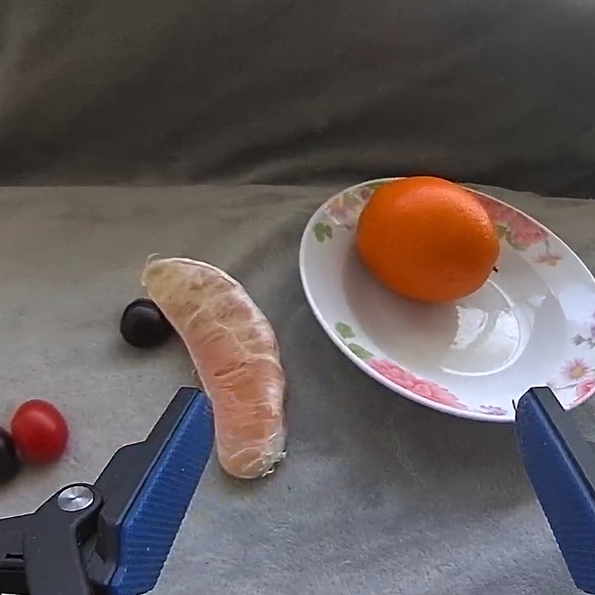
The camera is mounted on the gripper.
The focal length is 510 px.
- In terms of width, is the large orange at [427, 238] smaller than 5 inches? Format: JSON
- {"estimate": true}
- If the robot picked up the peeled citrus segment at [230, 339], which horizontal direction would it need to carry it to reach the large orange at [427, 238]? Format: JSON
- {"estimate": "right"}
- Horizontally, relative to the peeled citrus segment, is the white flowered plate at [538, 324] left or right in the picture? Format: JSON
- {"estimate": "right"}
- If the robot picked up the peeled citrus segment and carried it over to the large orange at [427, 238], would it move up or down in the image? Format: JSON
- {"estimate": "up"}
